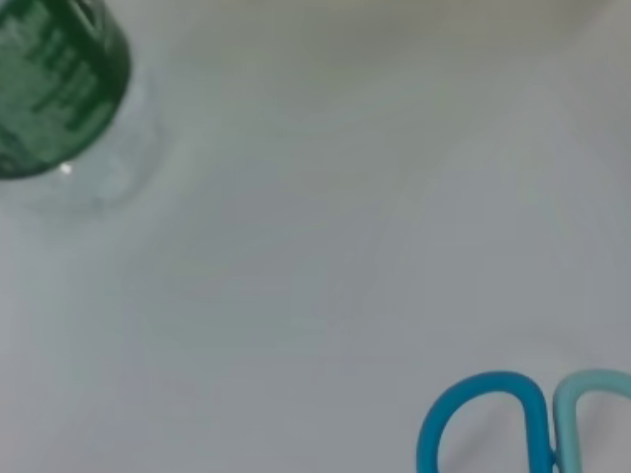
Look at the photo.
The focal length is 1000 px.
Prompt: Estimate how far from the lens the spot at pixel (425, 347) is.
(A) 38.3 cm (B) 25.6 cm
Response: B

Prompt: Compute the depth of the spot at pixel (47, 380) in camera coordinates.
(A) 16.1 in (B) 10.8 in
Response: B

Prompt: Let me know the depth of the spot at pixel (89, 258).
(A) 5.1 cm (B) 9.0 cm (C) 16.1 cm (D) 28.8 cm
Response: D

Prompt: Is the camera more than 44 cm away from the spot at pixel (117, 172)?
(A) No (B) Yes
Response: A

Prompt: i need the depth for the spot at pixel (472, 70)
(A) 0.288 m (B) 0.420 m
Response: A

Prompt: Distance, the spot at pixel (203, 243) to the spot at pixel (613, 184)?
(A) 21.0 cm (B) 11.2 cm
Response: B

